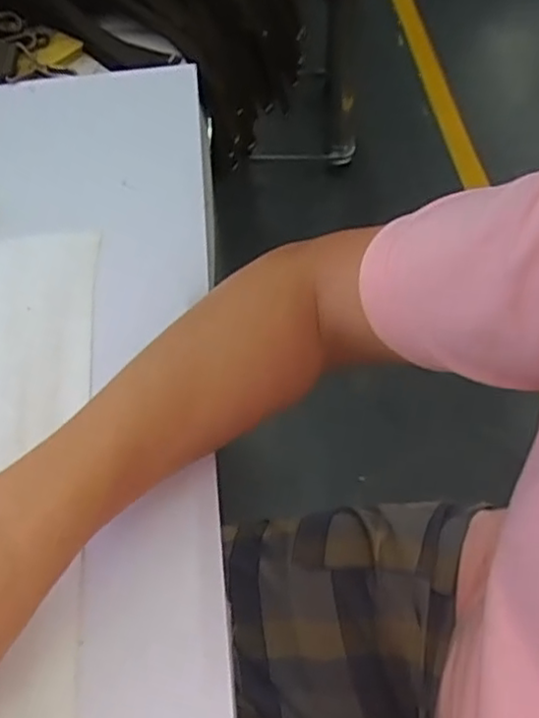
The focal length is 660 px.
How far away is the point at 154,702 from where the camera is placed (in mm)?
311

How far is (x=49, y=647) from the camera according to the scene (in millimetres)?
314

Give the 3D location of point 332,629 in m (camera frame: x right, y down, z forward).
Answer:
(0.048, 0.206, 0.496)

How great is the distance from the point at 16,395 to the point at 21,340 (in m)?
0.042

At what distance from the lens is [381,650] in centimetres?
48.0

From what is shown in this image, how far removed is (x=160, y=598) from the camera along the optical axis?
0.334 metres

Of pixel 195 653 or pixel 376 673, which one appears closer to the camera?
pixel 195 653

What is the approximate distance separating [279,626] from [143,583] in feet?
0.707

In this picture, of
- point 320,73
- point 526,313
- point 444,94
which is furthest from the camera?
point 444,94

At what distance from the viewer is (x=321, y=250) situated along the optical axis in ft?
1.364

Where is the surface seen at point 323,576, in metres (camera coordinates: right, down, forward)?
(0.041, 0.172, 0.515)

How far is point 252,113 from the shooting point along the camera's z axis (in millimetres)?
779

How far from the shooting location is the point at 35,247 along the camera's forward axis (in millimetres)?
473

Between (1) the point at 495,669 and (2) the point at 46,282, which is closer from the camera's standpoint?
(1) the point at 495,669

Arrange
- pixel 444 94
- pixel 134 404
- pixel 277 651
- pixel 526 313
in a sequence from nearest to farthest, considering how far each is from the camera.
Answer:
pixel 526 313, pixel 134 404, pixel 277 651, pixel 444 94

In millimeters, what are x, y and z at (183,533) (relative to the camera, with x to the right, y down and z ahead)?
(-47, 95, 349)

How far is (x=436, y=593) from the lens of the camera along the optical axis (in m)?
0.490

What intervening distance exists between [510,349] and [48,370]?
26.8 cm

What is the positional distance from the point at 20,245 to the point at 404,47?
1.726m

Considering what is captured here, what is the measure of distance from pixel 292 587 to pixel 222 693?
8.29 inches

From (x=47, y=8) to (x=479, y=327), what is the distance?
21.09 inches

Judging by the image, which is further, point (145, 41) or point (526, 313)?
point (145, 41)

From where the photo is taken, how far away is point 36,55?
2.018ft
